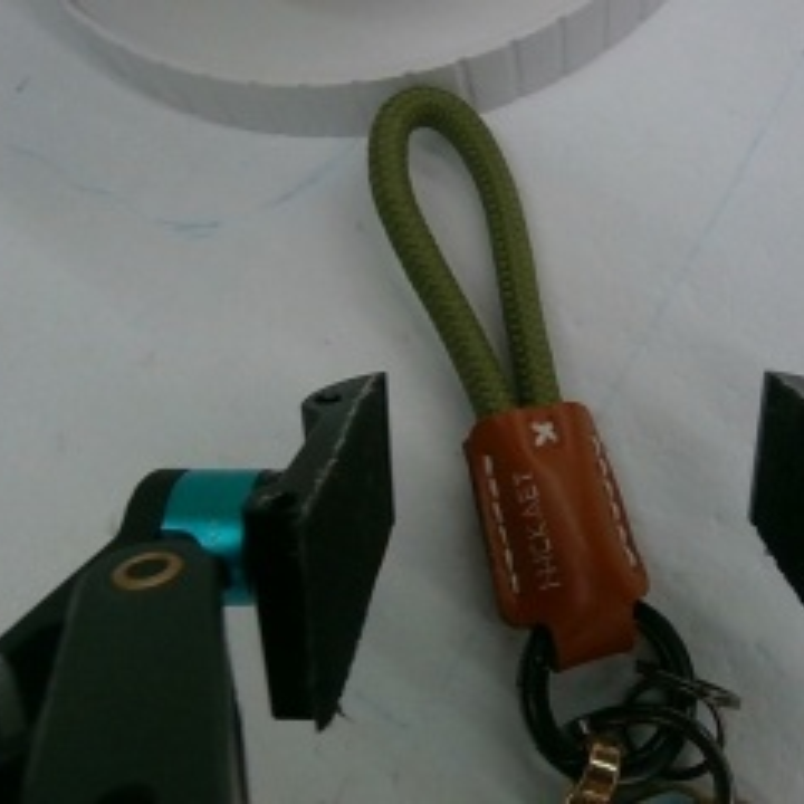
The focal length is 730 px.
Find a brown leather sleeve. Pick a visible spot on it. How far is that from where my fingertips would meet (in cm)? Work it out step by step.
Where the fingertips would meet: pixel (556, 443), depth ≈ 11.2 cm
Brown leather sleeve: pixel (564, 564), depth ≈ 10.8 cm
Ahead = object depth - fingertip depth = 10.8 - 11.2 = -0.4 cm
Right of the fingertips ≈ 0.1 cm
Down from the fingertips ≈ 1.8 cm
Straight-line distance = sqrt(ahead^2 + right^2 + down^2) = sqrt((-0.4)^2 + 0.1^2 + 1.8^2) = 1.8 cm
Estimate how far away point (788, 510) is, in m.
0.089
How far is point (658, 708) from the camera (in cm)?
10.7
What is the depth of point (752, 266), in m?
0.133
